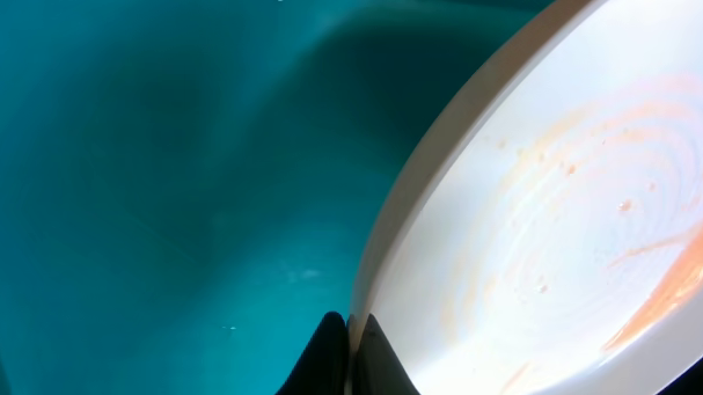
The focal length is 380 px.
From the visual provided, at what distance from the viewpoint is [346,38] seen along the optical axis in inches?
7.23

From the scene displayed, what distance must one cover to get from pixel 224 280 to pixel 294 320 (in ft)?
0.172

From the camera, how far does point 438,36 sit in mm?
191

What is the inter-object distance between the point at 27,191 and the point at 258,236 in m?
0.114

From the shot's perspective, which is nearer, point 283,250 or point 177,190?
point 177,190

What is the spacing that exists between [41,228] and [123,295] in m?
0.054

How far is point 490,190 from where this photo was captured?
0.085 meters

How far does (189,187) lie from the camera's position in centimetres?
19.6

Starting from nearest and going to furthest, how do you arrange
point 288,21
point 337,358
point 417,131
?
point 337,358
point 288,21
point 417,131

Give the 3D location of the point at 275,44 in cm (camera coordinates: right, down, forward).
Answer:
(-3.7, -7.3, 17.9)

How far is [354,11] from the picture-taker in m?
0.180

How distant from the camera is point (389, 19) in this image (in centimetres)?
18.4

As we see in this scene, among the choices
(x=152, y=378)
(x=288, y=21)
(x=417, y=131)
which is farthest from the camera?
(x=152, y=378)

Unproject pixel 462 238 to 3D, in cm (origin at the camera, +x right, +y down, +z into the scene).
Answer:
(2.6, 1.0, 8.9)

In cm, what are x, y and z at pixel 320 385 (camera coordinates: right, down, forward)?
(-0.5, 3.0, 6.0)

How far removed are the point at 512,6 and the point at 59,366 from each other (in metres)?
0.326

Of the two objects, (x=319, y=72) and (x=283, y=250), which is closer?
(x=319, y=72)

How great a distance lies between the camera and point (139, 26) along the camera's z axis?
16.6 cm

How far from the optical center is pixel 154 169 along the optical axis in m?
0.190

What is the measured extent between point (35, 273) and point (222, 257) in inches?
3.83

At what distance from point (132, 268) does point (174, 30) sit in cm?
12.8

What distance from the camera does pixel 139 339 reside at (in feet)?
0.737

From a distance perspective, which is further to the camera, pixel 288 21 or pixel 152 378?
pixel 152 378
